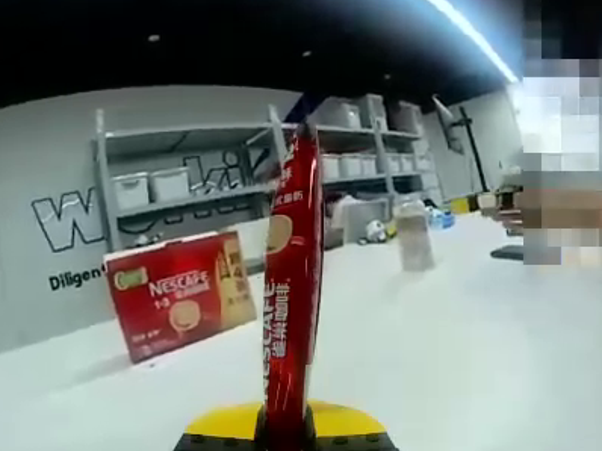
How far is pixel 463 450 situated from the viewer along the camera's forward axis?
0.146 metres

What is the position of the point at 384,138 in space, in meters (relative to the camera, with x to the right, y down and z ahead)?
(1.056, -1.113, 3.846)

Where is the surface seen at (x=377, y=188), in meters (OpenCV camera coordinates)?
(0.931, -0.462, 3.820)

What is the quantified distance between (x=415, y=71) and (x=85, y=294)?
177.45 inches

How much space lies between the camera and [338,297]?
2.045 ft

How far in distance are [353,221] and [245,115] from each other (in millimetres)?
1822

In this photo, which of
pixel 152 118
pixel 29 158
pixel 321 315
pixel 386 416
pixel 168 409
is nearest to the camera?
pixel 386 416

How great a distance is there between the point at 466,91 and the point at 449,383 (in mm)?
5180

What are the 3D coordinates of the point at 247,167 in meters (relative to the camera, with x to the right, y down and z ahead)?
(-0.550, -0.604, 3.224)

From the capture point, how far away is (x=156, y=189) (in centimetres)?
214.5

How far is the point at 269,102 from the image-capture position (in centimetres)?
357.1

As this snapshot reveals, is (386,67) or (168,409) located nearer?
(168,409)

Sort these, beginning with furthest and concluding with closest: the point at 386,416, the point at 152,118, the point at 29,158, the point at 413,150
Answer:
the point at 413,150, the point at 152,118, the point at 29,158, the point at 386,416

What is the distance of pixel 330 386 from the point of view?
0.934 ft

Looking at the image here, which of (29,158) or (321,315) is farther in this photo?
(29,158)

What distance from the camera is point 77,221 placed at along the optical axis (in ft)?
7.068

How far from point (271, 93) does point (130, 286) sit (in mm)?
3580

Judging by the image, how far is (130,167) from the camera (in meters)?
2.466

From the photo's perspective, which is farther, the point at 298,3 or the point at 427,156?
the point at 427,156

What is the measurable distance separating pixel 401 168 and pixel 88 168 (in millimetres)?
3487

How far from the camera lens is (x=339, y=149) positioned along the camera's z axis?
3.815 metres

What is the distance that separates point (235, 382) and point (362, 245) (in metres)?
1.122

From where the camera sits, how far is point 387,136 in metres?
3.805
